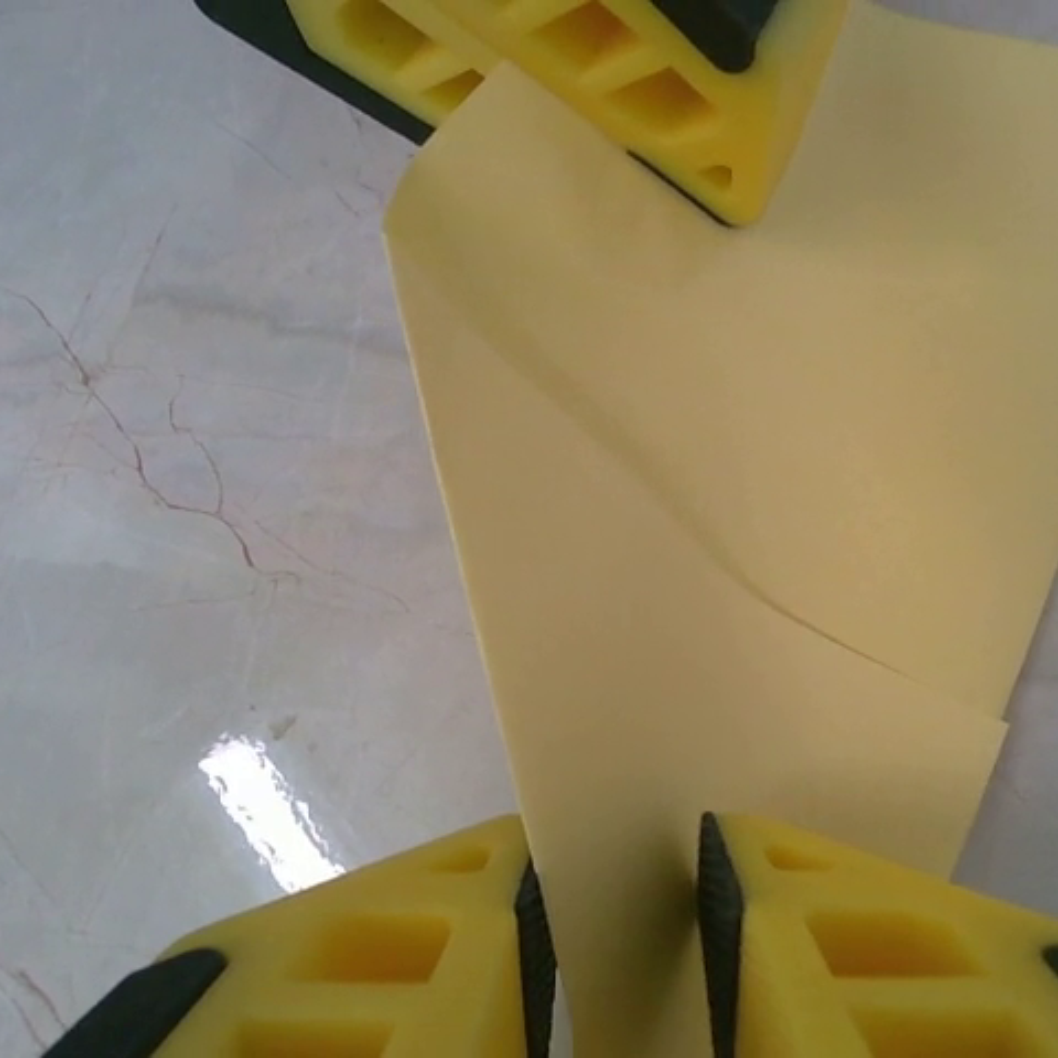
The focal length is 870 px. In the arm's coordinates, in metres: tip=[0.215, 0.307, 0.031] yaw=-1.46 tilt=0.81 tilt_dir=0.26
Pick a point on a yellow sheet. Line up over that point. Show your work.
Yellow sheet: pixel (765, 468)
Where the gripper would land: (630, 858)
Offset right in the image: about 0.018 m
Offset up in the image: about 0.051 m
Image right, in the arm's axes = (cos(yaw), sin(yaw)) = (cos(-1.46), sin(-1.46)) = (0.111, -0.994)
Image up, in the arm's axes = (-sin(yaw), cos(yaw)) = (0.994, 0.111)
Move = offset right * image right + offset up * image up = 0.018 * (0.111, -0.994) + 0.051 * (0.994, 0.111) = (0.053, -0.012) m
Target = tip + move = (0.215, 0.307) + (0.053, -0.012) = (0.268, 0.295) m
Length of the move = sqrt(0.053^2 + (-0.012)^2) = 0.054 m
Lined up already (within 0.02 m)? 0.054 >= 0.02, so no
